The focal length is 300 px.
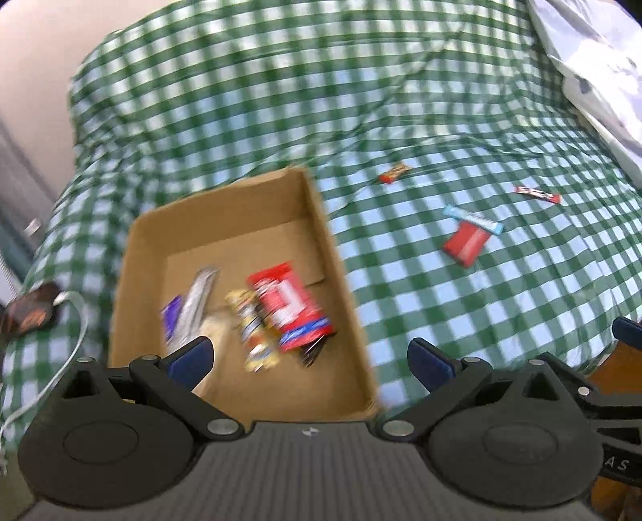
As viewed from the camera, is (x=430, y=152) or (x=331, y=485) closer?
(x=331, y=485)

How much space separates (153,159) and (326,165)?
1.279 feet

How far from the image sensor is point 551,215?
1.382 feet

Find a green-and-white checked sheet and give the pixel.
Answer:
(281,100)

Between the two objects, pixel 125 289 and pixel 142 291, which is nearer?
pixel 125 289

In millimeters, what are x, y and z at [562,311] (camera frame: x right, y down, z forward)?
(375, 66, 327)

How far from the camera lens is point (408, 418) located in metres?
0.063

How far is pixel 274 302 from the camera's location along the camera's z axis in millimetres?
372

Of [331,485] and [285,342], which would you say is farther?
[285,342]

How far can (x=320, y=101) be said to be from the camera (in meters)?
0.571

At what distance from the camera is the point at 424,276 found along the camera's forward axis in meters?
0.417

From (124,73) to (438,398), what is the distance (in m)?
0.743

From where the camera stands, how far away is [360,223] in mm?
494

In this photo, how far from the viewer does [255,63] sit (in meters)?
0.506

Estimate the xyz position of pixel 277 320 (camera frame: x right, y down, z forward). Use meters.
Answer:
(-0.042, 0.063, 0.354)

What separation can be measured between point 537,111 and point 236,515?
984 mm

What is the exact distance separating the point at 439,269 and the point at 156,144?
62.6cm

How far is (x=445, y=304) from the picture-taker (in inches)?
15.12
